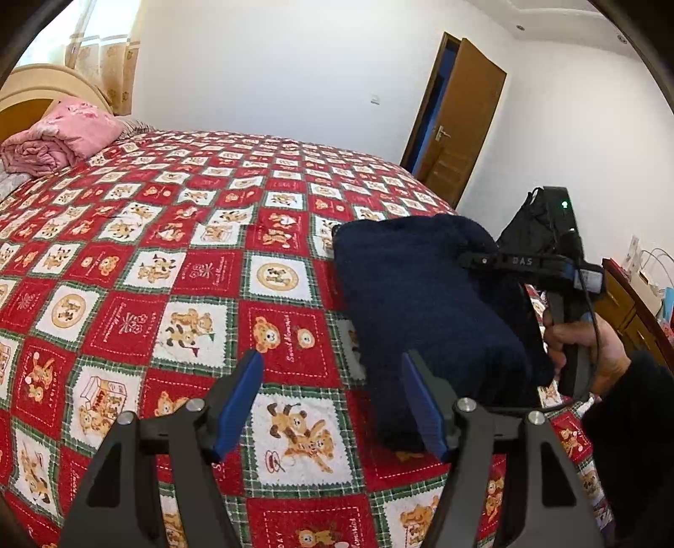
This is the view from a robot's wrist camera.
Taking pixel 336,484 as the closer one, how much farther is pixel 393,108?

Approximately 5.7 feet.

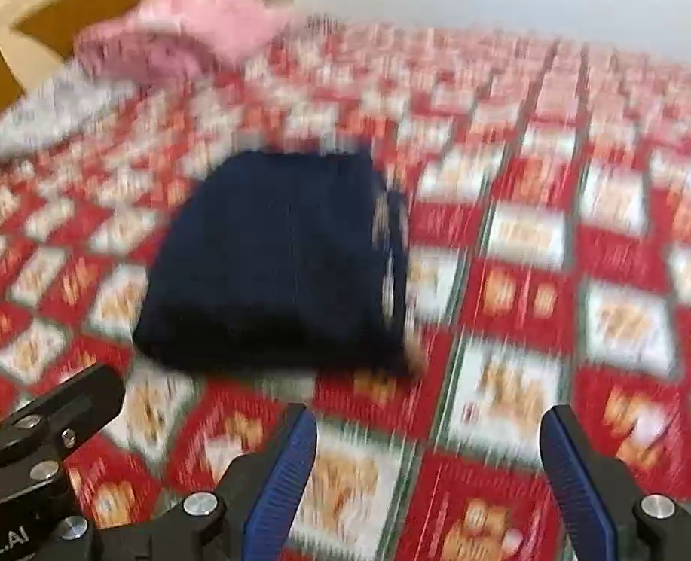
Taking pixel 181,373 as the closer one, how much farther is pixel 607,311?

Approximately 0.2 feet.

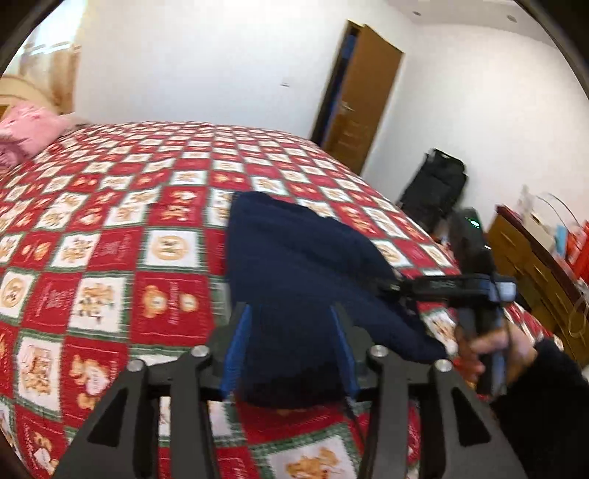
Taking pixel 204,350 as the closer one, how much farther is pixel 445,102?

Approximately 4.6 feet.

